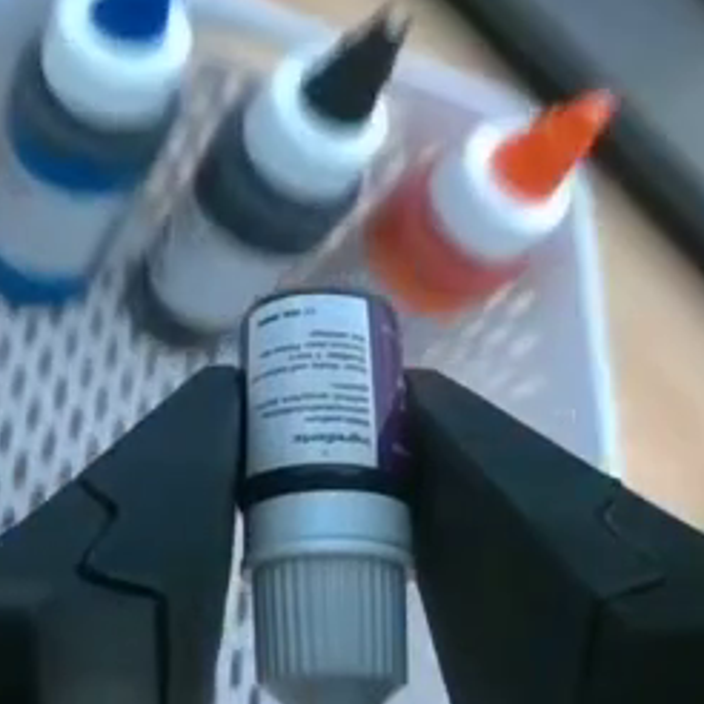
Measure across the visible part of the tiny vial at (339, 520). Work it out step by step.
Real size ~ 1.6 cm
Opposite edges: (244, 520), (410, 520)
Size in pixels = 410 - 244 = 166 px
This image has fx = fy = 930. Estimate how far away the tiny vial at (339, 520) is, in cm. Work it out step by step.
Depth = focal length * real size / size in pixels = 930 * 1.6 / 166 = 9.0 cm
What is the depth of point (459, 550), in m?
0.082
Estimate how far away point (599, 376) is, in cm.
19.9
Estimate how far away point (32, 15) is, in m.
0.198
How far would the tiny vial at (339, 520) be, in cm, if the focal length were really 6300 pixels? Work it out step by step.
Depth = focal length * real size / size in pixels = 6300 * 1.6 / 166 = 60.7 cm
